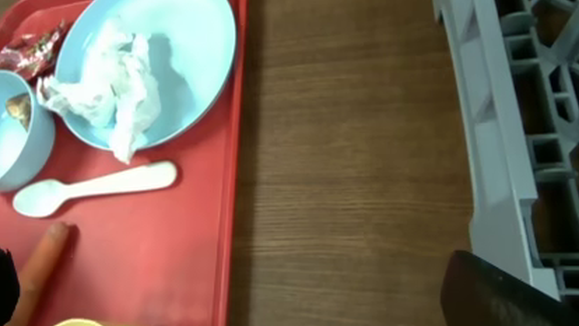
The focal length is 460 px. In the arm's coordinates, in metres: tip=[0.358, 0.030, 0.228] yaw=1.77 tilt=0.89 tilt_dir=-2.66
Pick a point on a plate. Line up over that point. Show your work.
Plate: pixel (168, 3)
Spot straight below the gripper: (342, 295)
Gap right in the image ≈ -0.141 m
Gap up in the image ≈ 0.264 m
Image right, in the arm's axes = (cos(yaw), sin(yaw)) = (cos(1.77), sin(1.77)) = (-0.198, 0.980)
Image up, in the arm's axes = (-sin(yaw), cos(yaw)) = (-0.980, -0.198)
Move = gap right × image right + gap up × image up = -0.141 × (-0.198, 0.980) + 0.264 × (-0.980, -0.198) = (-0.231, -0.190) m
Goal = tip + move = (0.358, 0.030) + (-0.231, -0.190) = (0.127, -0.160) m
Length of the move = √((-0.231)² + (-0.190)²) = 0.299 m
Already lined up (within 0.02 m)? 0.299 ≥ 0.02, so no
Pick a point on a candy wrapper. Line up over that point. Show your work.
Candy wrapper: pixel (25, 56)
Spot straight below the gripper: (342, 295)
Gap right in the image ≈ -0.303 m
Gap up in the image ≈ 0.233 m
Image right, in the arm's axes = (cos(yaw), sin(yaw)) = (cos(1.77), sin(1.77)) = (-0.198, 0.980)
Image up, in the arm's axes = (-sin(yaw), cos(yaw)) = (-0.980, -0.198)
Move = gap right × image right + gap up × image up = -0.303 × (-0.198, 0.980) + 0.233 × (-0.980, -0.198) = (-0.168, -0.343) m
Goal = tip + move = (0.358, 0.030) + (-0.168, -0.343) = (0.190, -0.313) m
Length of the move = √((-0.168)² + (-0.343)²) = 0.382 m
Already lined up (within 0.02 m)? 0.382 ≥ 0.02, so no
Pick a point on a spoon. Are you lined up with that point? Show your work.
Spoon: pixel (41, 197)
Spot straight below the gripper: (342, 295)
Gap right in the image ≈ -0.252 m
Gap up in the image ≈ 0.079 m
Image right, in the arm's axes = (cos(yaw), sin(yaw)) = (cos(1.77), sin(1.77)) = (-0.198, 0.980)
Image up, in the arm's axes = (-sin(yaw), cos(yaw)) = (-0.980, -0.198)
Move = gap right × image right + gap up × image up = -0.252 × (-0.198, 0.980) + 0.079 × (-0.980, -0.198) = (-0.028, -0.263) m
Goal = tip + move = (0.358, 0.030) + (-0.028, -0.263) = (0.330, -0.233) m
Length of the move = √((-0.028)² + (-0.263)²) = 0.264 m
Lined up (within 0.02 m)? 0.264 ≥ 0.02, so no
